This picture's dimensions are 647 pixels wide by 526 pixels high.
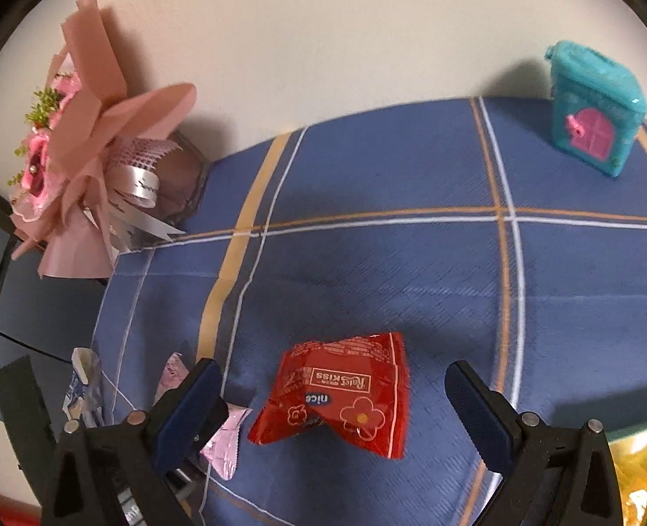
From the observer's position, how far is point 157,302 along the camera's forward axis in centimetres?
28.9

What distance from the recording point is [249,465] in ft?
0.488

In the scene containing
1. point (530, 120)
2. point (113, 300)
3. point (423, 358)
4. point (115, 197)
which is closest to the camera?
point (423, 358)

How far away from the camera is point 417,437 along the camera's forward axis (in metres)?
0.117

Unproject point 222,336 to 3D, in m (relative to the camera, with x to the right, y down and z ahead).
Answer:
(-0.085, 0.061, 0.210)

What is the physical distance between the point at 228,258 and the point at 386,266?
156 mm

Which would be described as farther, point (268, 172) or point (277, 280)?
point (268, 172)

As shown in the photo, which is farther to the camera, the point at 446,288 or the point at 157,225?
the point at 157,225

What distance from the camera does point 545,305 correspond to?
111 millimetres

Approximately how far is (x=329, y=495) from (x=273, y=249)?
191 millimetres

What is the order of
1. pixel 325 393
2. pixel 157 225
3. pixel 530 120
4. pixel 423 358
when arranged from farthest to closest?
pixel 157 225 > pixel 530 120 > pixel 423 358 > pixel 325 393

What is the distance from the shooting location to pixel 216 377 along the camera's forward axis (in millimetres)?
95

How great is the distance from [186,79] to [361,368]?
364 mm

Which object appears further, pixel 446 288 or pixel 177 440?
pixel 446 288

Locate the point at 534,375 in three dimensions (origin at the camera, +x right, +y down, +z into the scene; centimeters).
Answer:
(11.1, 5.7, 10.0)

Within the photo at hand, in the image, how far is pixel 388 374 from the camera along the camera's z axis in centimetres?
12.1

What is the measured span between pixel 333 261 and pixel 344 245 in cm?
1.4

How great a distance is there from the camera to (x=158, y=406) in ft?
0.216

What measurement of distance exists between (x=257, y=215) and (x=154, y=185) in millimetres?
113

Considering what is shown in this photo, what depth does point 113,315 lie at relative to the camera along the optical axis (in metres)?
0.358

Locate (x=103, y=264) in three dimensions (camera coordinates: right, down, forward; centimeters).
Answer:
(-26.9, -0.3, 25.0)

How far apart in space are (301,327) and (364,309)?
1.82 inches

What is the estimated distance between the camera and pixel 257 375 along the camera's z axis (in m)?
0.179
